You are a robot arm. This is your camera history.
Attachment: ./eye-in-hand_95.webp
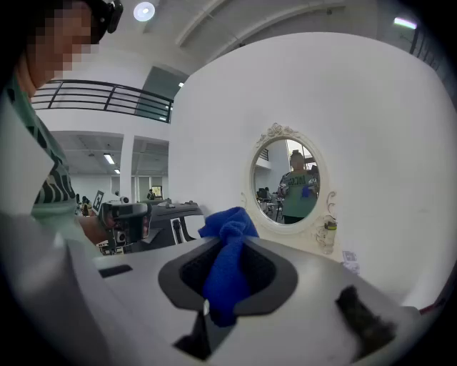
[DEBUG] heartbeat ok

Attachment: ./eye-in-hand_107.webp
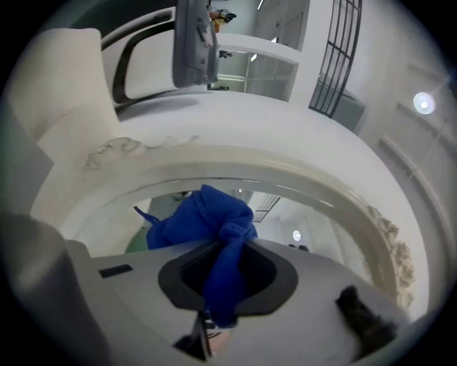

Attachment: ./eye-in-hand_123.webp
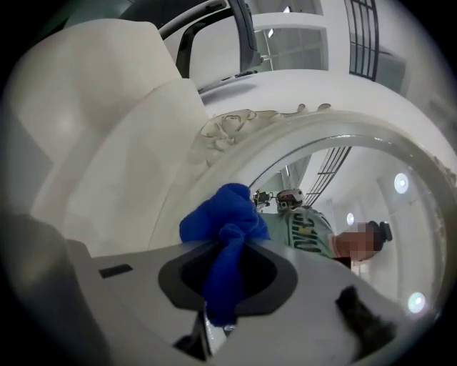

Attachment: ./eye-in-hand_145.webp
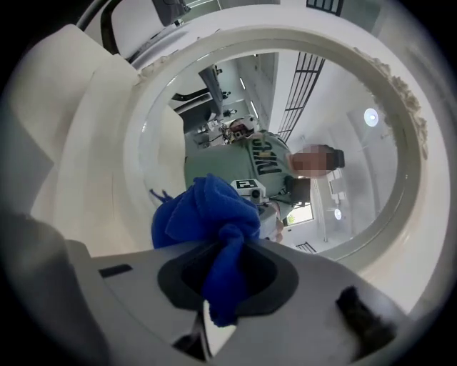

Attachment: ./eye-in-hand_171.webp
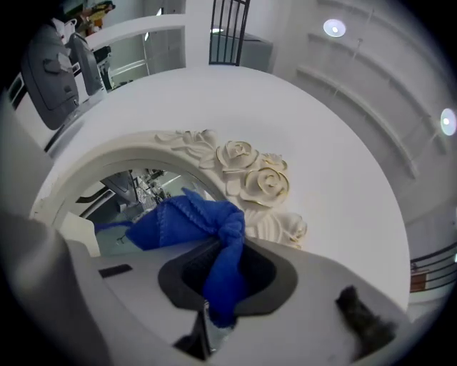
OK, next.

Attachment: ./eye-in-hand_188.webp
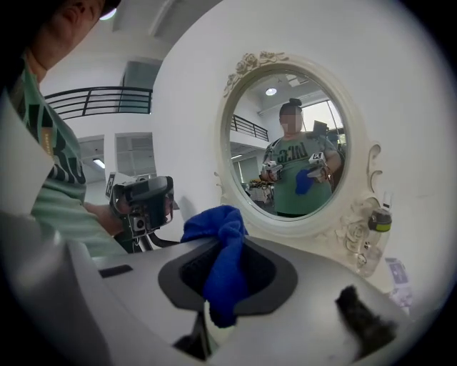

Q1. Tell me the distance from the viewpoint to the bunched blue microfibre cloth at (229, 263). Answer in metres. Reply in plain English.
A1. About 0.080 m.

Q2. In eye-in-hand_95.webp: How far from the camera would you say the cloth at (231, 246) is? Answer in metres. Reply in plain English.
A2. It's 0.088 m away.

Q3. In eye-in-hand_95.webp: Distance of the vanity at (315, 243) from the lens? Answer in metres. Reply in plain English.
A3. Roughly 0.490 m.

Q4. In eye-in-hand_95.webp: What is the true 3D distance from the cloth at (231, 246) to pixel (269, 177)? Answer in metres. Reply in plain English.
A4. ~0.704 m

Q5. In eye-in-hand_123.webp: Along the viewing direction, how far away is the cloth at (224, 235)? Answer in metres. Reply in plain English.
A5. Looks like 0.094 m.

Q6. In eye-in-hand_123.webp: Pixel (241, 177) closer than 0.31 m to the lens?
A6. Yes.

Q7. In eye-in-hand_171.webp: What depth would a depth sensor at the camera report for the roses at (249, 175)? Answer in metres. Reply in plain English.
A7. The depth is 0.119 m.

